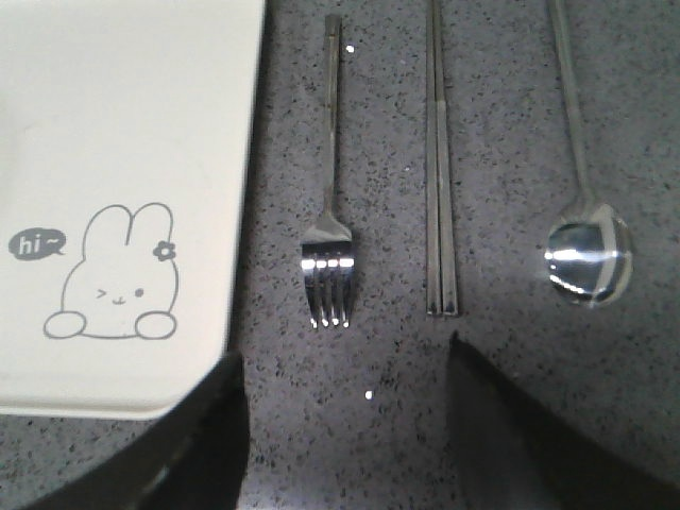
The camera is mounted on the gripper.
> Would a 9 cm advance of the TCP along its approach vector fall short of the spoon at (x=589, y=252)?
Yes.
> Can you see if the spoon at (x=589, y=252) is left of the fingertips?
No.
